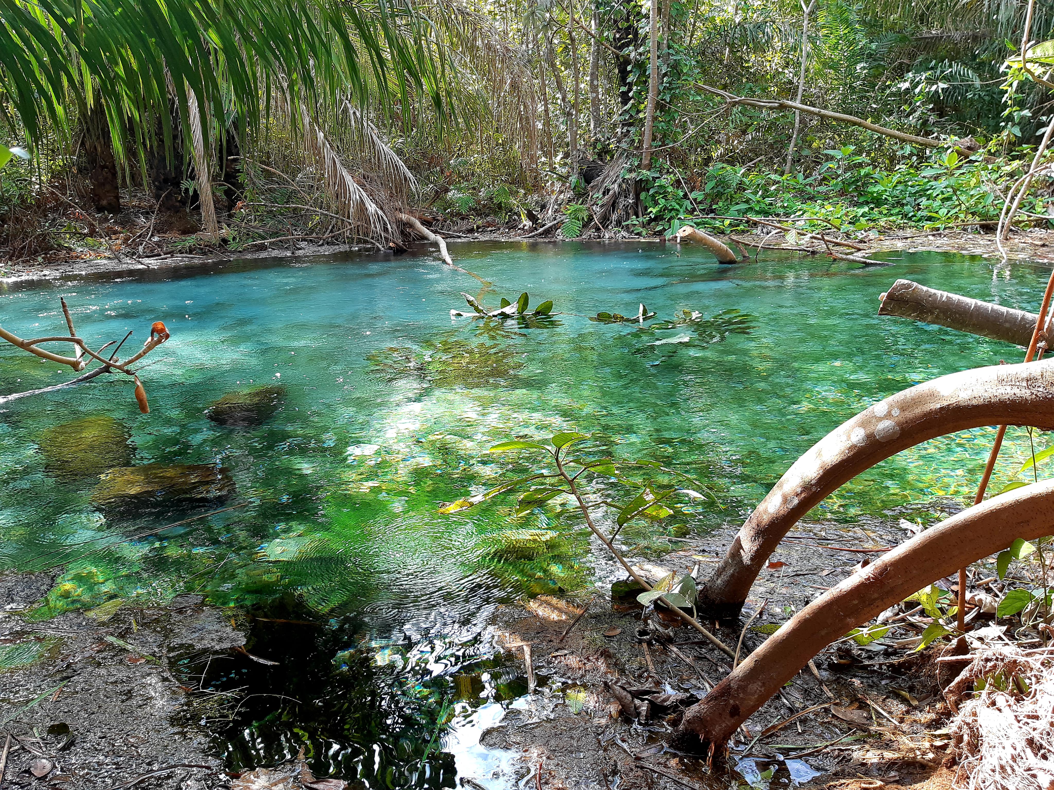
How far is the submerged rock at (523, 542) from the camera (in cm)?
227.5
